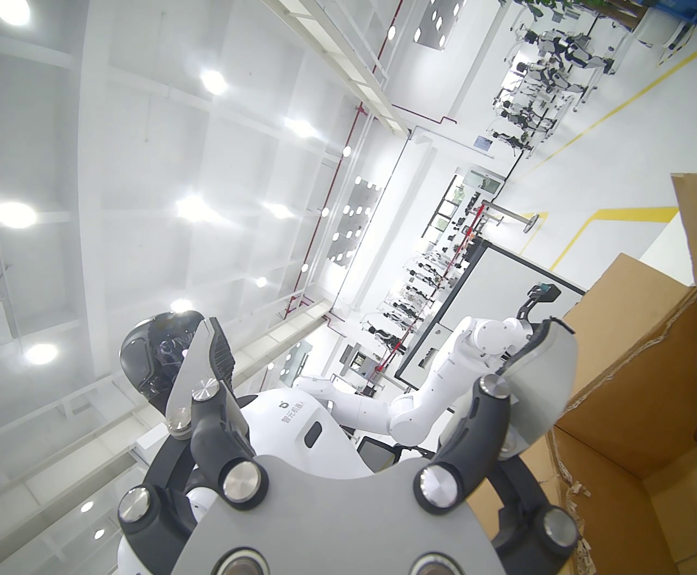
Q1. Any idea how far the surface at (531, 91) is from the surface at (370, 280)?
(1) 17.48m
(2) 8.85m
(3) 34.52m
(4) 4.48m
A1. (4) 4.48m

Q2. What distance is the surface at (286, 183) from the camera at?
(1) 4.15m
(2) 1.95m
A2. (1) 4.15m

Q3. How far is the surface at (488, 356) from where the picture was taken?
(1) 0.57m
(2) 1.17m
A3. (1) 0.57m

